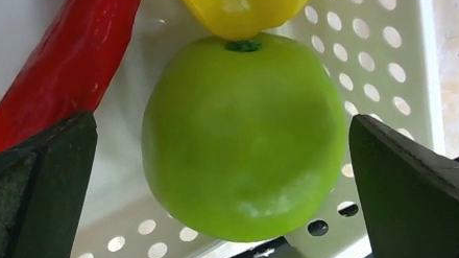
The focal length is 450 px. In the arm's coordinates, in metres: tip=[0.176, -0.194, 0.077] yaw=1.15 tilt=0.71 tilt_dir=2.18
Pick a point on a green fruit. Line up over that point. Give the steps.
Green fruit: pixel (244, 120)
Going straight down, the gripper lands at: (219, 126)
Gap right in the picture ≈ 0.006 m
Gap up in the picture ≈ 0.003 m
Picture right, in the arm's axes = (cos(yaw), sin(yaw)) = (cos(1.15), sin(1.15)) = (0.408, 0.913)
Picture up, in the arm's axes = (-sin(yaw), cos(yaw)) = (-0.913, 0.408)
Move = gap right × picture right + gap up × picture up = 0.006 × (0.408, 0.913) + 0.003 × (-0.913, 0.408) = (0.000, 0.007) m
Target = tip + move = (0.176, -0.194) + (0.000, 0.007) = (0.176, -0.187) m
Length of the move = √(0.000² + 0.007²) = 0.007 m
Lined up already (within 0.02 m)? 0.007 < 0.02, so yes
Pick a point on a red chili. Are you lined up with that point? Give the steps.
Red chili: pixel (82, 26)
Going straight down, the gripper lands at: (219, 126)
Gap right in the picture ≈ -0.038 m
Gap up in the picture ≈ 0.031 m
Picture right, in the arm's axes = (cos(yaw), sin(yaw)) = (cos(1.15), sin(1.15)) = (0.408, 0.913)
Picture up, in the arm's axes = (-sin(yaw), cos(yaw)) = (-0.913, 0.408)
Move = gap right × picture right + gap up × picture up = -0.038 × (0.408, 0.913) + 0.031 × (-0.913, 0.408) = (-0.044, -0.022) m
Target = tip + move = (0.176, -0.194) + (-0.044, -0.022) = (0.132, -0.216) m
Length of the move = √((-0.044)² + (-0.022)²) = 0.049 m
Lined up (within 0.02 m)? 0.049 ≥ 0.02, so no
